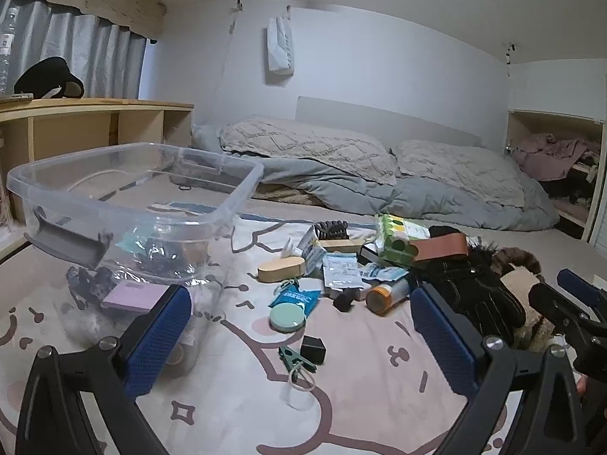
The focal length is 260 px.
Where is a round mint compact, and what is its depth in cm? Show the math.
Position in the image: (287, 319)
Endpoints: (268, 318), (306, 318)
Apparent size = 306 - 268 = 38 px
Actual size ≈ 5.2 cm
Distance from the camera = focal length · actual size / apparent size = 260 · 5.2 / 38 = 35.6 cm
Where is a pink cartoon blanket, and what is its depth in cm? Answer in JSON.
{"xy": [366, 403], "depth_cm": 22.2}
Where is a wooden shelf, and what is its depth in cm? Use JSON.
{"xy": [86, 111], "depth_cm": 49.8}
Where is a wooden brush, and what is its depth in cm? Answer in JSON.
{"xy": [280, 268], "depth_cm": 46.1}
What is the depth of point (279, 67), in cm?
112.3
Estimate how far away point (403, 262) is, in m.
0.458
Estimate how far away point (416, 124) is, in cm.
131.2
